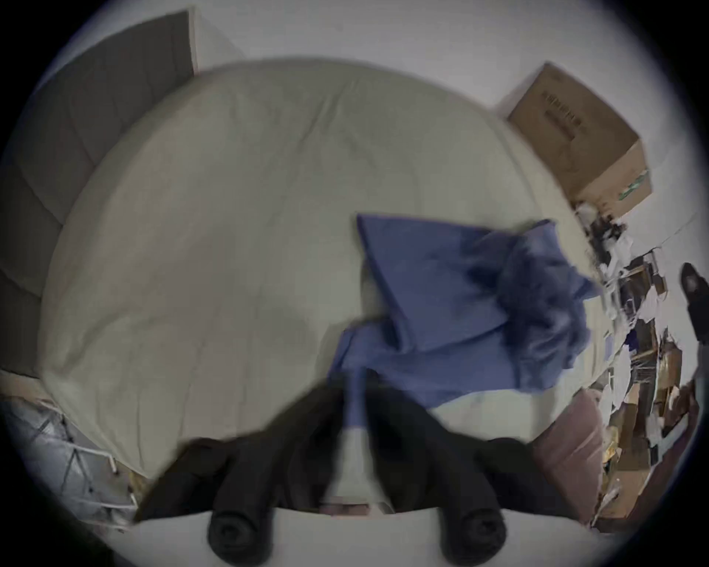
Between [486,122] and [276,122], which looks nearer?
[276,122]

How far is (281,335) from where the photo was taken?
0.171 m

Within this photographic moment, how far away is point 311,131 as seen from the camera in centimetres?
25.2

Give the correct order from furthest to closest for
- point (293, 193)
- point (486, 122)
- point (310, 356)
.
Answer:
point (486, 122)
point (293, 193)
point (310, 356)

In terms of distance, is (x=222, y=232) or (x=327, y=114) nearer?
(x=222, y=232)

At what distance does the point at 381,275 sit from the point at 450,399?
14.7cm

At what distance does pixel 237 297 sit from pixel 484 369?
258 mm

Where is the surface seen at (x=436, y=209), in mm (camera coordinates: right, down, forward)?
(103, -96, 242)

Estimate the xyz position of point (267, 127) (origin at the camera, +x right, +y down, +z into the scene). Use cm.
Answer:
(-13.2, -23.6, 24.1)

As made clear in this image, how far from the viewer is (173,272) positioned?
156 mm

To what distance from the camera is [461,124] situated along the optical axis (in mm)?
386

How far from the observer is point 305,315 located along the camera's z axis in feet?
0.582

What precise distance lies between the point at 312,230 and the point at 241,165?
0.457 feet

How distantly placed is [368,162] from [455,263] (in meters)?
0.170

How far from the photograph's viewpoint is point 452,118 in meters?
0.386

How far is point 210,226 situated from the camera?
17.7cm

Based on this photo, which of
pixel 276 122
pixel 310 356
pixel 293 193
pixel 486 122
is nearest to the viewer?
pixel 310 356

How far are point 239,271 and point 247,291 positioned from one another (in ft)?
0.066

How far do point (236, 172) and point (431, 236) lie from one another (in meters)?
0.242

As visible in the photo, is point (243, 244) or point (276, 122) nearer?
point (243, 244)

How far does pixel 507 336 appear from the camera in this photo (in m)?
0.202

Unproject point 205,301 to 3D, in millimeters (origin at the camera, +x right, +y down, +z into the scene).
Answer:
(-135, 15, 158)

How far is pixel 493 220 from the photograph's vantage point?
266mm
